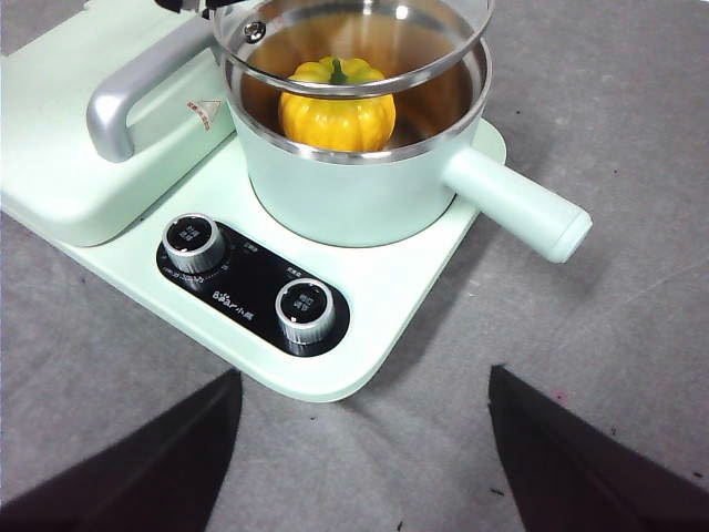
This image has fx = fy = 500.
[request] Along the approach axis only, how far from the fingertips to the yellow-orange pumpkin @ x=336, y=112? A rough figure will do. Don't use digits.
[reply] two hundred thirty-four millimetres
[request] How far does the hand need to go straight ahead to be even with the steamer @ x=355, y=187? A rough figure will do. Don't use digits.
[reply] one hundred sixty-seven millimetres
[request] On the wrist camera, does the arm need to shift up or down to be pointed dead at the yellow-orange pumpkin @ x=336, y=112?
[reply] up
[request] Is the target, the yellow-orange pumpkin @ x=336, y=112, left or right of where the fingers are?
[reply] left
